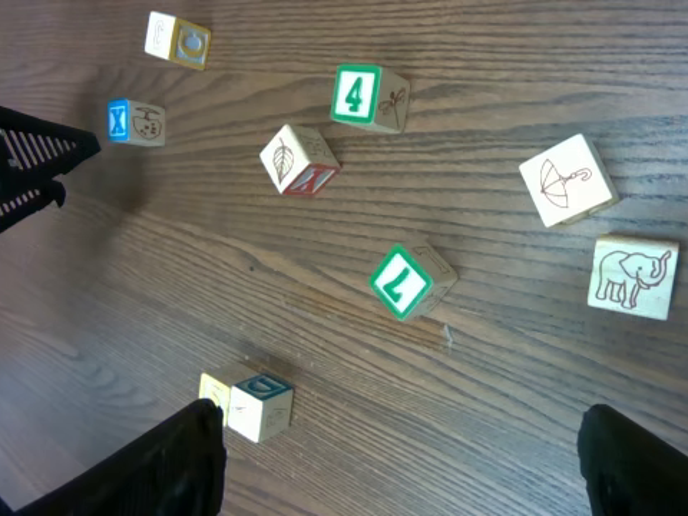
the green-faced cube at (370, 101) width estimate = 40 millimeters
